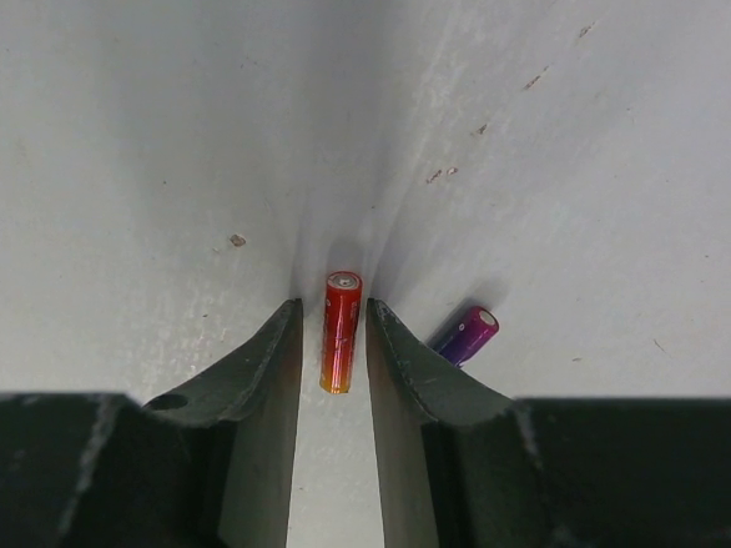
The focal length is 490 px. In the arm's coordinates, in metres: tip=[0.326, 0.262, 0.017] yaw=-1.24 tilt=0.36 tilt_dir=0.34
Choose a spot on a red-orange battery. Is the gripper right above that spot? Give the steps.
Red-orange battery: at (344, 285)
Spot straight below the gripper: (333, 306)
Error right in the image: about 0.004 m
Error up in the image: about 0.012 m
Image right, in the arm's axes = (cos(yaw), sin(yaw)) = (cos(-1.24), sin(-1.24)) = (0.325, -0.946)
Image up, in the arm's axes = (-sin(yaw), cos(yaw)) = (0.946, 0.325)
Move = error right * image right + error up * image up = 0.004 * (0.325, -0.946) + 0.012 * (0.946, 0.325) = (0.013, 0.000) m
New position = tip + move = (0.326, 0.262) + (0.013, 0.000) = (0.339, 0.262) m
Length of the move = sqrt(0.013^2 + 0.000^2) = 0.013 m
Lined up (within 0.02 m)? 0.013 < 0.02, so yes
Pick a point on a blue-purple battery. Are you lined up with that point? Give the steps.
Blue-purple battery: at (469, 335)
Spot straight below the gripper: (333, 306)
Error right in the image: about 0.042 m
Error up in the image: about -0.007 m
Image right, in the arm's axes = (cos(yaw), sin(yaw)) = (cos(-1.24), sin(-1.24)) = (0.325, -0.946)
Image up, in the arm's axes = (-sin(yaw), cos(yaw)) = (0.946, 0.325)
Move = error right * image right + error up * image up = 0.042 * (0.325, -0.946) + (-0.007) * (0.946, 0.325) = (0.007, -0.042) m
New position = tip + move = (0.326, 0.262) + (0.007, -0.042) = (0.333, 0.220) m
Length of the move = sqrt(0.007^2 + (-0.042)^2) = 0.043 m
Lined up (within 0.02 m)? 0.043 >= 0.02, so no
